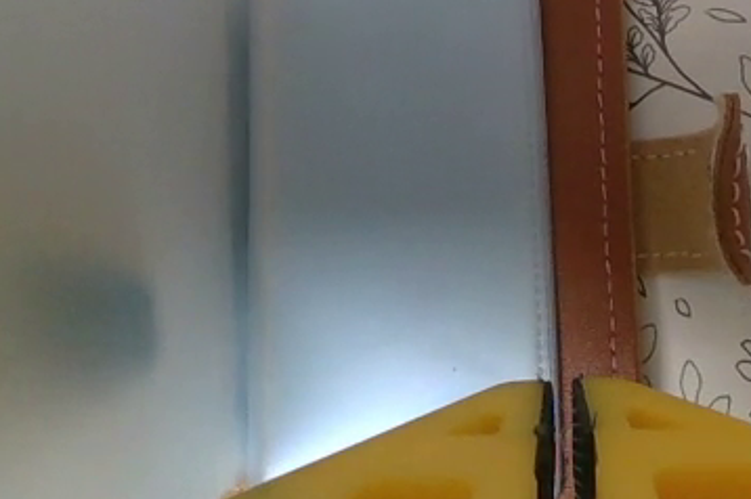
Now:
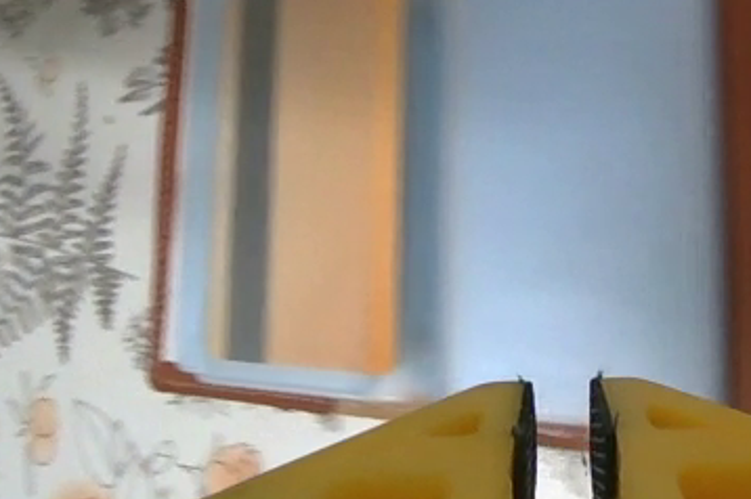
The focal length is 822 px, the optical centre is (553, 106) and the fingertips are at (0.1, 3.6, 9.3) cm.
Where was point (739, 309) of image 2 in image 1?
[572, 356]
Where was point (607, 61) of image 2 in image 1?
[436, 94]
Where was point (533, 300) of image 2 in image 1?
[365, 351]
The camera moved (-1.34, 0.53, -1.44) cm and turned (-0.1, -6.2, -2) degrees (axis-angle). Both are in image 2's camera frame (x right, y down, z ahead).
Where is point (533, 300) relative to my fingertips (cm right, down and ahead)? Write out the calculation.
In image 1: (365, 351)
Lens distortion: small
Without the rotation = (365, 351) rotated by (0.1, 6.2, 2) degrees = (449, 340)
Shift in x = 449 - 533 = -84 px
Pixels from centre = 449 - 553 = -104 px
Depth = (focal length * move right - pixels from centre * move ahead) / shift = (822 * (-1.34) - (-104) * (-1.44)) / (-84) = (-1101.48 - 149.76) / (-84) = -1251.24 / (-84) = 14.9 cm
Right of the camera = (x - centre x) * depth / focal length = (533 - 553) * 14.9 / 822 = -0.4 cm
Down from the camera = (y - centre y) * depth / focal length = (300 - 106) * 14.9 / 822 = 3.5 cm
From the fingertips = (right, down, depth) - fingertips = (-0.4, 3.5, 14.9) - (0.1, 3.6, 9.3) = (-0.5, -0.1, 5.6) cm
Between the fingers? no
